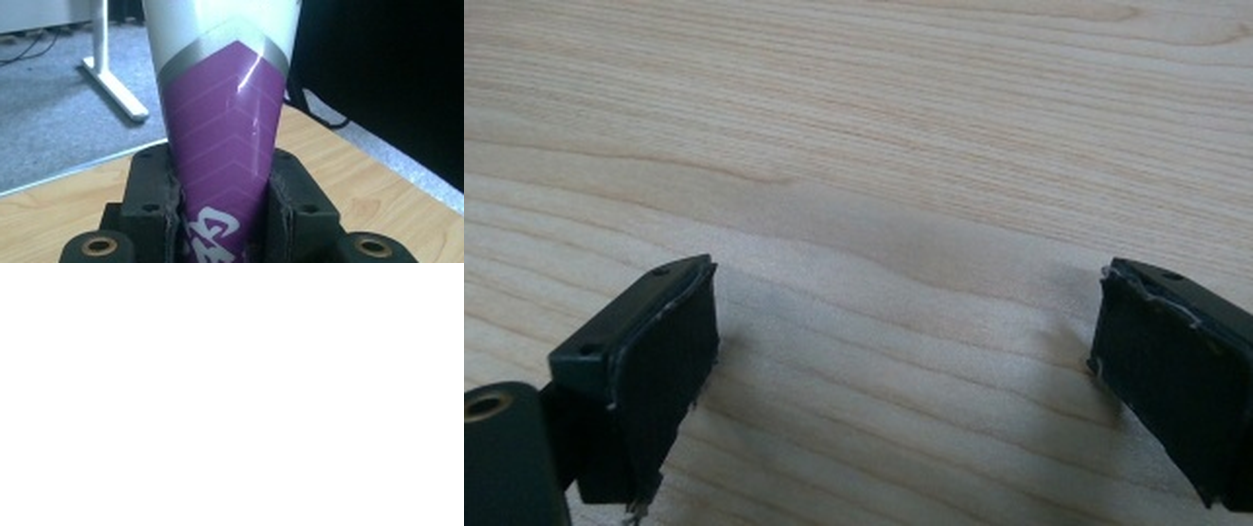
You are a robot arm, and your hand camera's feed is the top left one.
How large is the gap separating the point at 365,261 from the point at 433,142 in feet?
4.20

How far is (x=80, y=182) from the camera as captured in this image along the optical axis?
0.40 m

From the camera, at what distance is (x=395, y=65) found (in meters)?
1.25

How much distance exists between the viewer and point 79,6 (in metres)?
1.52

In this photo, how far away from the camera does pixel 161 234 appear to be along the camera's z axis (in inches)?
2.96

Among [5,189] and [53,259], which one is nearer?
[53,259]

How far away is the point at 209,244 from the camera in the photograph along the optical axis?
8.7 cm

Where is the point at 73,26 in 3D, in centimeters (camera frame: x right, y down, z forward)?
(-81.3, -53.9, 212.1)

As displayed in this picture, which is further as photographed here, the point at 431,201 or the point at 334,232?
the point at 431,201

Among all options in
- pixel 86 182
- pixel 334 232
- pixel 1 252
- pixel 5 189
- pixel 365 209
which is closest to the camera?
pixel 334 232

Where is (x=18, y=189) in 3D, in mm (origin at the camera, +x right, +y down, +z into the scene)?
(-629, 170, 1166)

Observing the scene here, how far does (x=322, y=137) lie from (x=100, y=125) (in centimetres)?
111.5

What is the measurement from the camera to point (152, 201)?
7.9 cm

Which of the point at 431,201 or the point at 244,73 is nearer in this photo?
the point at 244,73

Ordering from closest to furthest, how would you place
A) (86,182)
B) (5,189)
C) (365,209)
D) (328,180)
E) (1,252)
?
(1,252) < (86,182) < (365,209) < (328,180) < (5,189)

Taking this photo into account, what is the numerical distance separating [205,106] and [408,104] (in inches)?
49.91

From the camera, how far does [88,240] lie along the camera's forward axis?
0.07m

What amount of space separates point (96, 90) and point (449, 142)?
123.4cm

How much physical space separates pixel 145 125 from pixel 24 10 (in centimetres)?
57.3

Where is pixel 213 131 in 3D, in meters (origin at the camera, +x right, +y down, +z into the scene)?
(-0.004, 0.000, 0.085)

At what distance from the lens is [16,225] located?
1.110 feet

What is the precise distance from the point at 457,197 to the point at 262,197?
5.043 feet

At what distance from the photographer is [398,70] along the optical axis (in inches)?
49.18
